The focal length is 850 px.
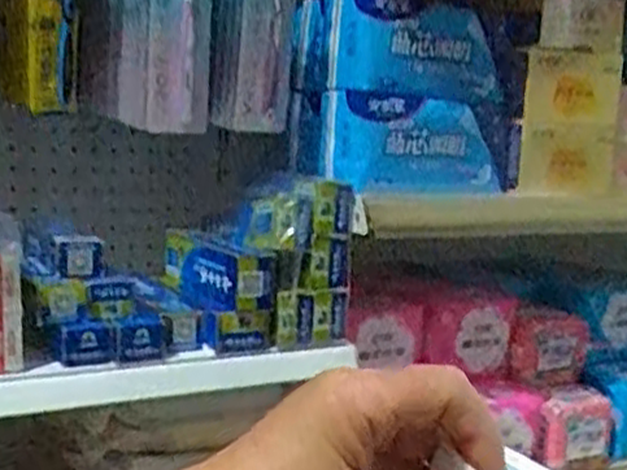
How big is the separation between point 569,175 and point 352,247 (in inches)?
11.89

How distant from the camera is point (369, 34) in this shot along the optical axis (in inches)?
34.81

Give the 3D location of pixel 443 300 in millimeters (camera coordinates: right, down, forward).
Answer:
(151, 76, 999)

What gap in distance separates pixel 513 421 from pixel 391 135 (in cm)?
37.5

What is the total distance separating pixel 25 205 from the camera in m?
1.069

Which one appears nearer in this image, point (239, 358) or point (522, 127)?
point (239, 358)

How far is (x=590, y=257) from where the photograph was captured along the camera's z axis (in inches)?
45.21

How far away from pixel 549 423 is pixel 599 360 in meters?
0.168

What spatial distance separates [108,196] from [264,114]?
29.7cm

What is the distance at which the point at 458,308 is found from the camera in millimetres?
1021

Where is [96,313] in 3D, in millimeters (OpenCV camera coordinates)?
(-196, 71, 766)

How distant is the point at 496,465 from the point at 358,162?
58.5cm

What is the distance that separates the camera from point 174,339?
0.777 metres

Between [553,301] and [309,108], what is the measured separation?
41.4cm

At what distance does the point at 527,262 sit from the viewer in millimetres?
1078

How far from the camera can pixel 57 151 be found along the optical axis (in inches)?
39.67

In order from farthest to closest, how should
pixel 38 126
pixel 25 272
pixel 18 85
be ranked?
pixel 38 126, pixel 18 85, pixel 25 272

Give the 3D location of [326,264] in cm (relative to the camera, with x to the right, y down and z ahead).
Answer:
(1.3, 2.9, 83.8)

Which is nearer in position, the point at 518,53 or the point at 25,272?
the point at 25,272

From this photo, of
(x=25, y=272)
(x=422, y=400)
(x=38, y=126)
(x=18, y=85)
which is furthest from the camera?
(x=38, y=126)

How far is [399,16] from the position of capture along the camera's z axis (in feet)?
2.847

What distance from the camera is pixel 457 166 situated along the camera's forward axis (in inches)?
36.54
